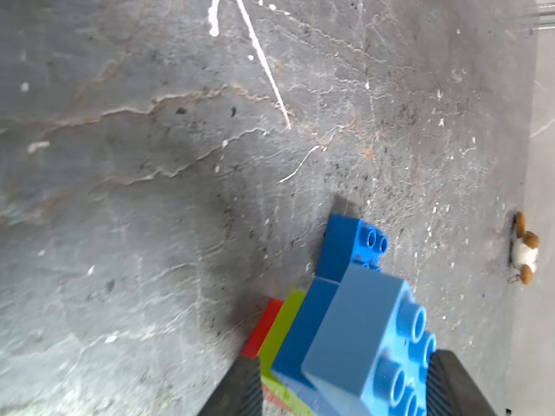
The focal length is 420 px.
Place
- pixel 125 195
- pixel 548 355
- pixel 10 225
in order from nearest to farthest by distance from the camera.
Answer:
pixel 10 225
pixel 125 195
pixel 548 355

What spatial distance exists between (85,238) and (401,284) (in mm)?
92

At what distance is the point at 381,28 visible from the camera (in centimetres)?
24.6

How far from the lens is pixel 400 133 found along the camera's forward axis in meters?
0.281

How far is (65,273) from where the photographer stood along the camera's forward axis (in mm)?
130

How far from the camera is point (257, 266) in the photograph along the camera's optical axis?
0.188 m

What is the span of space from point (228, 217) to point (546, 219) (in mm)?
774

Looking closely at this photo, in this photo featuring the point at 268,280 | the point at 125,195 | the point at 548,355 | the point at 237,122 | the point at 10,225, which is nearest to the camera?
the point at 10,225

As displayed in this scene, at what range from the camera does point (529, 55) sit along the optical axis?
0.650 metres

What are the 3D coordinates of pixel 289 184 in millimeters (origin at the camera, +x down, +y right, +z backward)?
(-11, 7, -197)

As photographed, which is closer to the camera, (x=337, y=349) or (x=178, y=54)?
(x=337, y=349)

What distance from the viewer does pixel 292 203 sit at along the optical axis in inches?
7.93

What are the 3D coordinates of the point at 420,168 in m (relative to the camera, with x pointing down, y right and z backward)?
(-0.029, 0.114, -0.317)

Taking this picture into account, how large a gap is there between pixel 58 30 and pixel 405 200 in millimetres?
241

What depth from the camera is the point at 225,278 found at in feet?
0.576

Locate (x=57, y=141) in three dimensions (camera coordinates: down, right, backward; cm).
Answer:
(-1.8, -5.8, -12.2)

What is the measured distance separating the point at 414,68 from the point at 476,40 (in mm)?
172

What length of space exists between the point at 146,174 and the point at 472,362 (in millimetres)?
491

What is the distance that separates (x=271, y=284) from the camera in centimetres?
19.7

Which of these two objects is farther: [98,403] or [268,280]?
[268,280]

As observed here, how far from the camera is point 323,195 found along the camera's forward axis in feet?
0.719

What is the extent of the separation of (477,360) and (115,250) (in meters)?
0.517
